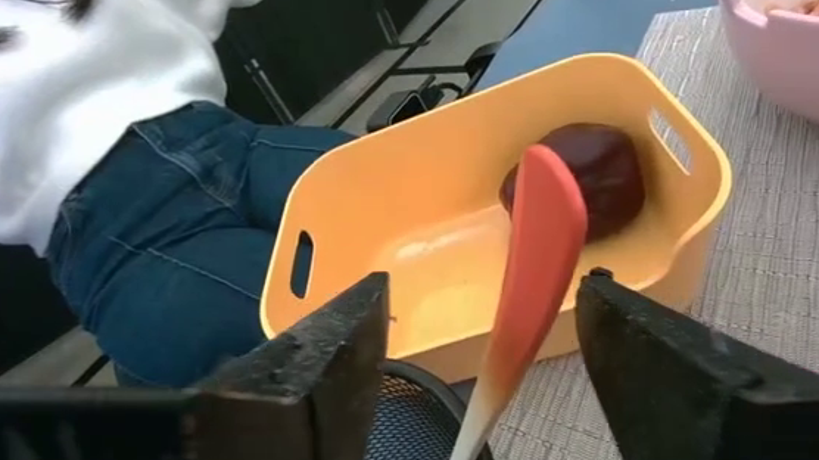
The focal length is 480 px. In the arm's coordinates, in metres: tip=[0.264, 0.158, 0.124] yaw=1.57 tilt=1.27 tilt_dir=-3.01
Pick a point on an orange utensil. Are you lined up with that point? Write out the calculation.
Orange utensil: at (535, 272)
Where the gripper would land if lowered vertically: below the image
Offset right in the image ≈ 0.016 m
Offset up in the image ≈ -0.021 m, after correcting for the viewing angle (in raw pixels, the point is above the landing spot)
Image right, in the arm's axes = (cos(yaw), sin(yaw)) = (cos(1.57), sin(1.57)) = (0.001, 1.000)
Image up, in the arm's axes = (-sin(yaw), cos(yaw)) = (-1.000, 0.001)
Move = offset right × image right + offset up × image up = 0.016 × (0.001, 1.000) + (-0.021) × (-1.000, 0.001) = (0.021, 0.016) m
Target = tip + move = (0.264, 0.158) + (0.021, 0.016) = (0.285, 0.174) m
Distance to move = √(0.021² + 0.016²) = 0.026 m
Lined up (within 0.02 m)? 0.026 ≥ 0.02, so no
